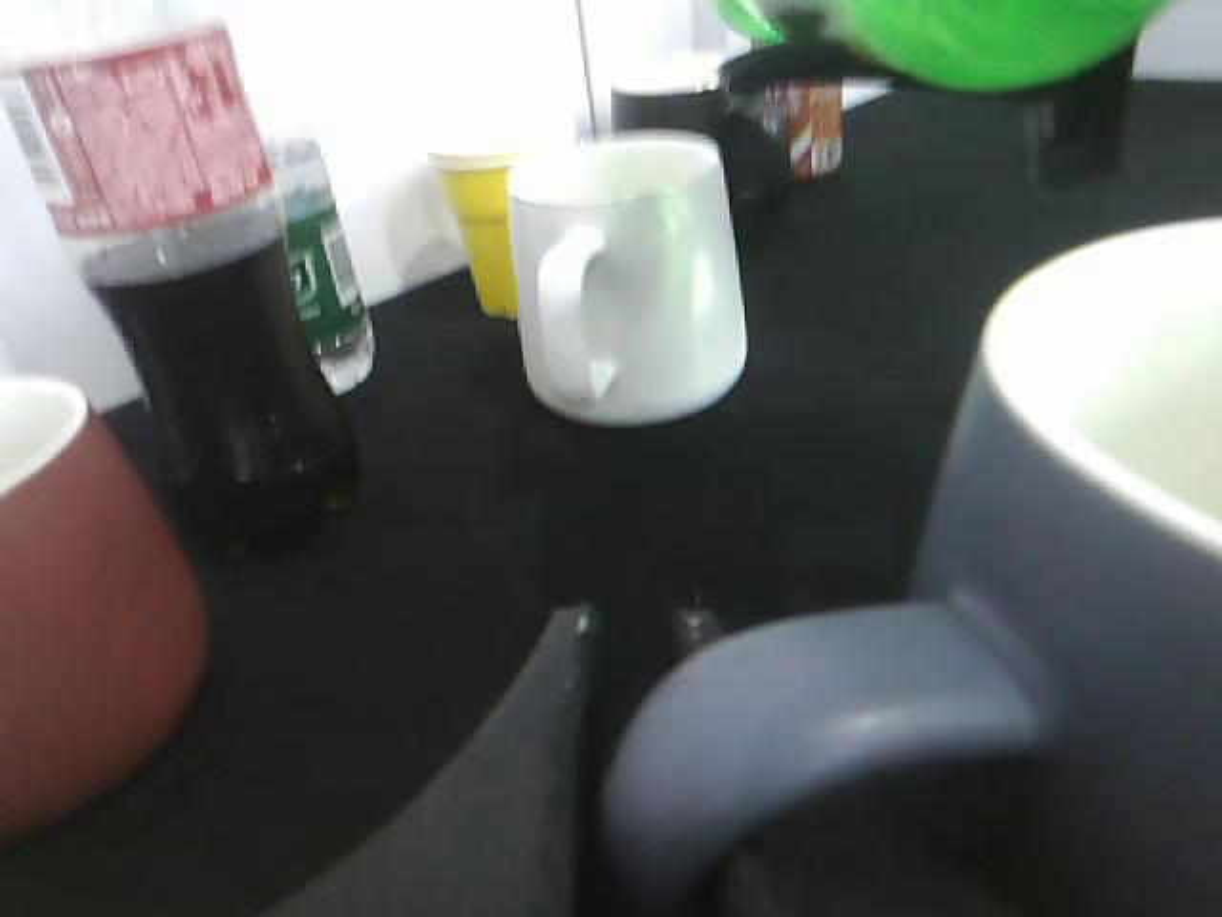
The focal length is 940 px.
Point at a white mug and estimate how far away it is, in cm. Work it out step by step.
Position in the image: (640, 277)
Endpoints: (519, 289), (739, 269)
Span in pixels = √((739 − 519)² + (289 − 269)²) = 221 px
True span ≈ 8.1 cm
Depth = focal length × true span ÷ span in pixels = 940 × 8.1 ÷ 221 = 34.5 cm
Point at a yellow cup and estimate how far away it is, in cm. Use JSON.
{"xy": [480, 218], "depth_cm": 42.4}
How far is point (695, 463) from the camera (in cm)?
30.8
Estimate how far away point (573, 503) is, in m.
0.297
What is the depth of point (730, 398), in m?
0.342
